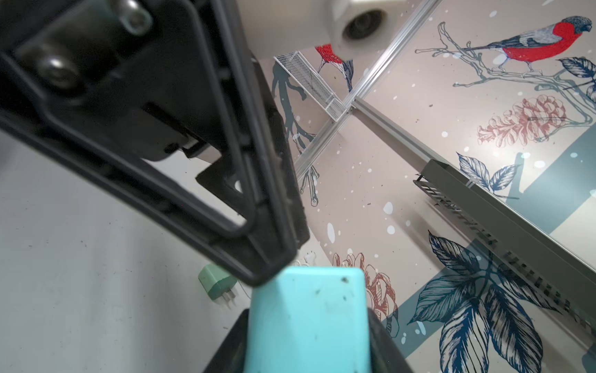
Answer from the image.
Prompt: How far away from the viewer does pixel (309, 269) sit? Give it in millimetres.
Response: 82 millimetres.

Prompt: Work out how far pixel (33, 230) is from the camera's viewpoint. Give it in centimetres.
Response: 27.4 centimetres.

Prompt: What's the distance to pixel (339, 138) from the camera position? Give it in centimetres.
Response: 86.7 centimetres.

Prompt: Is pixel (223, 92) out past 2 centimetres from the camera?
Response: Yes.

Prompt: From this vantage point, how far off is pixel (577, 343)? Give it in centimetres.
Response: 40.3 centimetres.

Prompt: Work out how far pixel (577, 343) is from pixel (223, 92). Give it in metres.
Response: 0.700 metres.

